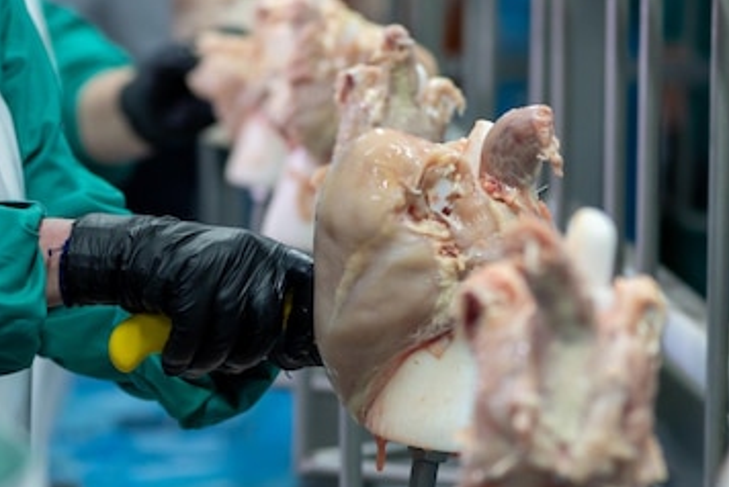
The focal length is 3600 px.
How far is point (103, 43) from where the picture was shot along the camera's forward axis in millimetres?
5984

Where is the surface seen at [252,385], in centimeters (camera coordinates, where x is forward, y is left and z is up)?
(352, 11, -14)

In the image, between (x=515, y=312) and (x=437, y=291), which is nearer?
(x=515, y=312)

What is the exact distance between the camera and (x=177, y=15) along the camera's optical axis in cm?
745

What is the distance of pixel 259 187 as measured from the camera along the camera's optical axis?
5.42m

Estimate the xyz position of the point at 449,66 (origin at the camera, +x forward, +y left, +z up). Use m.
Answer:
(8.13, -0.19, 0.40)

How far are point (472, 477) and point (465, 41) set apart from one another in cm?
604

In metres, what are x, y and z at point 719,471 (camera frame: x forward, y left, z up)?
(3.83, -0.38, -0.24)

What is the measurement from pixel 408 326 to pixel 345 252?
94 millimetres

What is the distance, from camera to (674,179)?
9507mm

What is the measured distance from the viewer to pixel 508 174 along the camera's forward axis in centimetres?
288

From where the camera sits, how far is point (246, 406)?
11.7ft

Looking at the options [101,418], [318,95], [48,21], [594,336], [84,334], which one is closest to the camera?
[594,336]

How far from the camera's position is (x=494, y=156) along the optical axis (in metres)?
2.87

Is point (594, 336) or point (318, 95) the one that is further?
point (318, 95)

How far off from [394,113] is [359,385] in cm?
68

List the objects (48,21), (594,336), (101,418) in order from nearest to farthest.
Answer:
(594,336) < (48,21) < (101,418)

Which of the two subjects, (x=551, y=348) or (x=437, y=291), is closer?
(x=551, y=348)

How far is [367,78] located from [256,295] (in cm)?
44

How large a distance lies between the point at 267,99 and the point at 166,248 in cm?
216

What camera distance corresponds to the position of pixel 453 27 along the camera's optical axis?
33.2 feet

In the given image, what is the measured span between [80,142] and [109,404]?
41.6 inches

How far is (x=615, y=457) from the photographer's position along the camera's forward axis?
1.96 metres
